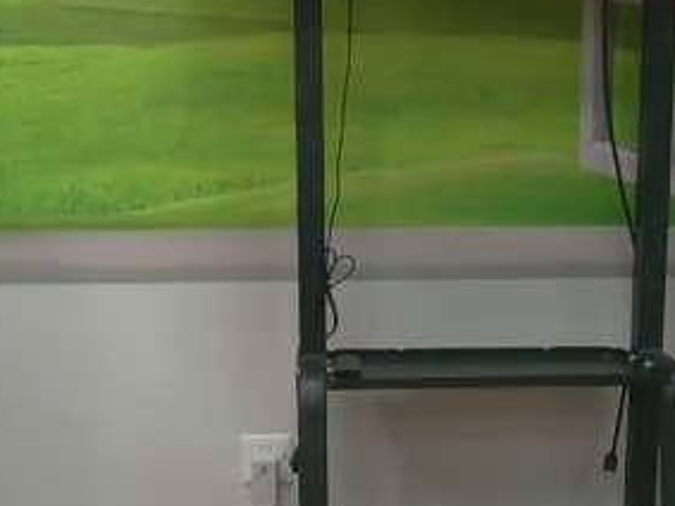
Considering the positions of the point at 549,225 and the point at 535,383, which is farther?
the point at 549,225

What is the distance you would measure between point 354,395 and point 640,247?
20.34 inches

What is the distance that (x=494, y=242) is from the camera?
1530mm

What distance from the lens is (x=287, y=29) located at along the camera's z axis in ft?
5.00

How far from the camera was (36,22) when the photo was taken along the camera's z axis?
1.54 meters

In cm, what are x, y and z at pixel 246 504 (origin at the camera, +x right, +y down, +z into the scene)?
(-15.4, 43.0, 156.5)

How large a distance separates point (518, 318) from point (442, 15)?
19.53 inches

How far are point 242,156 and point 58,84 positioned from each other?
306 mm

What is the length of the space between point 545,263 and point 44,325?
0.83 meters

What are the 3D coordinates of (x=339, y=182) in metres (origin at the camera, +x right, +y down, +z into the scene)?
(0.007, -0.109, 1.533)

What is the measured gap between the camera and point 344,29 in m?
1.52

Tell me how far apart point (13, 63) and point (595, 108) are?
0.92 metres

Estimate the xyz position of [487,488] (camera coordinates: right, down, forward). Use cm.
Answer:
(25.7, 40.1, 154.8)

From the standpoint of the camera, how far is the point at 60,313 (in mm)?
1559

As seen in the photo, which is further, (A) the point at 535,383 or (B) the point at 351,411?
(B) the point at 351,411

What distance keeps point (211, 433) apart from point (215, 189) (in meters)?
0.40

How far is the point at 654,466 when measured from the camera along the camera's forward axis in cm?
141.9

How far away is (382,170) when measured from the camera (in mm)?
1530

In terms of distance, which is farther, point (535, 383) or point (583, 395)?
point (583, 395)

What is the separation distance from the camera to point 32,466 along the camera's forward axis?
62.01 inches

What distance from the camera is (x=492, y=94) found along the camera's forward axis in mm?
1517
